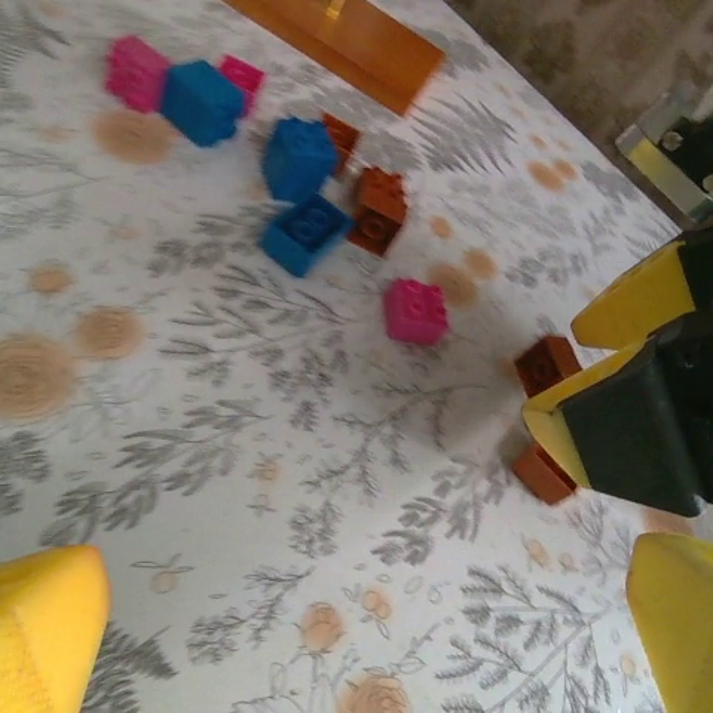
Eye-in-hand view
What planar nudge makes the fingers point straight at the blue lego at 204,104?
Left by 0.093 m, then up by 0.058 m.
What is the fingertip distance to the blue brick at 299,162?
0.293 m.
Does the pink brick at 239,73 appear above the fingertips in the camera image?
Yes.
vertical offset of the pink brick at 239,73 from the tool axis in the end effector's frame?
Up by 0.075 m.
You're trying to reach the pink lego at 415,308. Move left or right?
Right.
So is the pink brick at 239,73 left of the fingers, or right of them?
Left.
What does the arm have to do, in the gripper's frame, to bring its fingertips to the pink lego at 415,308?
Right by 0.031 m, then down by 0.048 m, then forward by 0.242 m.
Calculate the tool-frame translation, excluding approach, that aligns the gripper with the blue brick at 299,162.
Left by 0.036 m, then up by 0.026 m.
